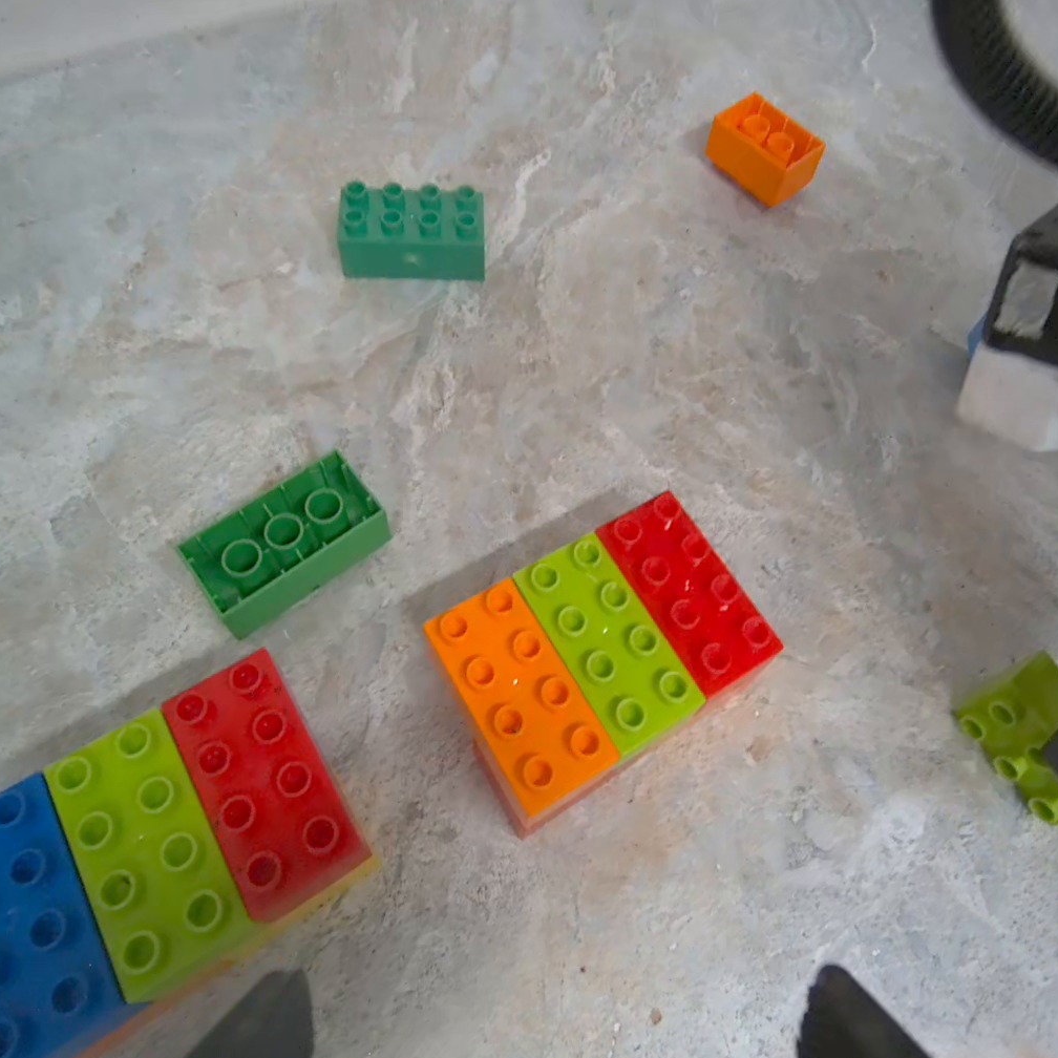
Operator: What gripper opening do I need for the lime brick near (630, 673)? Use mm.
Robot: 29 mm
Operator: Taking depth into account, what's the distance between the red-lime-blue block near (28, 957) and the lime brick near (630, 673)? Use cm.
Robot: 16.6 cm
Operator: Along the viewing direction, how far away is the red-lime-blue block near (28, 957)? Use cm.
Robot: 17.0 cm
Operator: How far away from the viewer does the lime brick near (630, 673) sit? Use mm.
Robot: 211 mm
